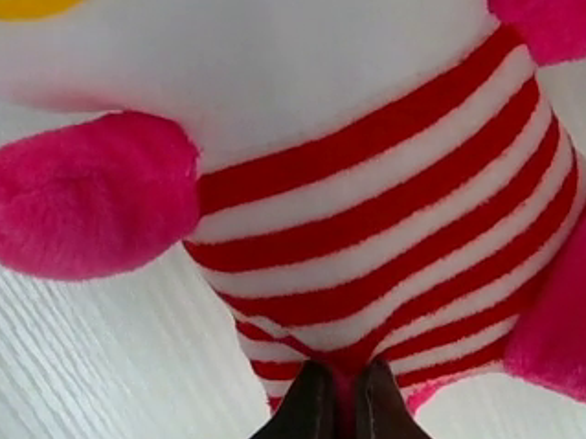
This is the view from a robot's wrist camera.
Input: what depth is the surface at (471, 276) at
Output: 0.126 meters
Input: what depth is the surface at (228, 428) at
Output: 0.206 meters
Input: what depth is the surface at (383, 68) at
Output: 0.110 meters
